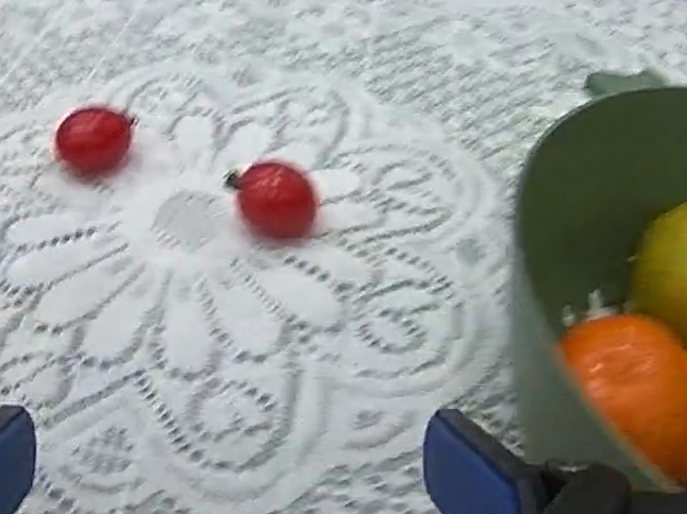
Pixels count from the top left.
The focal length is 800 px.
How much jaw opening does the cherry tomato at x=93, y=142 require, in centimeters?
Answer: about 3.3 cm
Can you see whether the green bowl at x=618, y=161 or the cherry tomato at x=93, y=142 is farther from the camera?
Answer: the cherry tomato
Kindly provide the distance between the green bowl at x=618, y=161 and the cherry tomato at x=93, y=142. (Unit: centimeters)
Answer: about 20.9 cm
